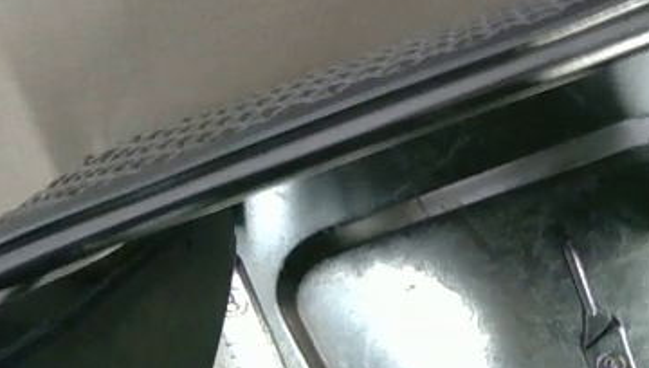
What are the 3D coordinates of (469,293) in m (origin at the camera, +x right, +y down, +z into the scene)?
(0.030, 0.022, 0.157)

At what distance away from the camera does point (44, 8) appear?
0.160 metres

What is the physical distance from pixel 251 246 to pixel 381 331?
32 millimetres

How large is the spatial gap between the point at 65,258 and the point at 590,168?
92 mm

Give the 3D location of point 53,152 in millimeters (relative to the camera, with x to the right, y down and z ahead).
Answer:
(-54, -7, 170)

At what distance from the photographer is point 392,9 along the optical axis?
14.9 cm

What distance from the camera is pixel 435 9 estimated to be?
0.485ft

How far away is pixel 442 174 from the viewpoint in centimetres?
15.0

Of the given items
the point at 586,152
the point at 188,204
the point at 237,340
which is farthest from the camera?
the point at 237,340

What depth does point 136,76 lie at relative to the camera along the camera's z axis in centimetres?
16.2

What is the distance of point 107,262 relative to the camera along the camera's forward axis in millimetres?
116

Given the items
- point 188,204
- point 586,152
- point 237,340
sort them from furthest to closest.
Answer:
point 237,340
point 586,152
point 188,204

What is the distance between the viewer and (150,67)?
6.34 inches

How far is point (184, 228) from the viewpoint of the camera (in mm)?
129

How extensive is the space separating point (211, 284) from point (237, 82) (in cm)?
4.1

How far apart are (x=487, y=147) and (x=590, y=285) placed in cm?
3.6

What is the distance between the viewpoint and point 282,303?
6.55 inches

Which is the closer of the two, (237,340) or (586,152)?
(586,152)

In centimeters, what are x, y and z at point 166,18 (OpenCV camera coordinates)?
(-3.0, -3.2, 15.7)

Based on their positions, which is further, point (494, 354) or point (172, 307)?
point (494, 354)

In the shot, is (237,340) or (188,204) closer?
(188,204)

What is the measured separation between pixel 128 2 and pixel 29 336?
84 mm
